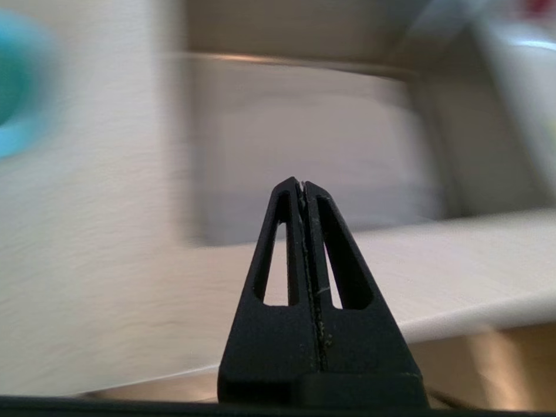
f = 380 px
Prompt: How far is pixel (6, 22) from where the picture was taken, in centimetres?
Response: 37.9 centimetres.

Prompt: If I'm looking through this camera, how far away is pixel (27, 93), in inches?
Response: 13.5 inches.

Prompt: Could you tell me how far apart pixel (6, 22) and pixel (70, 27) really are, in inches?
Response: 2.3 inches.

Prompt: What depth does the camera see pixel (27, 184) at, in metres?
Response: 0.324 metres.

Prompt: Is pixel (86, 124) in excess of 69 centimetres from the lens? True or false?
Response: False.

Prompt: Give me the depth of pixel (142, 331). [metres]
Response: 0.308 metres.

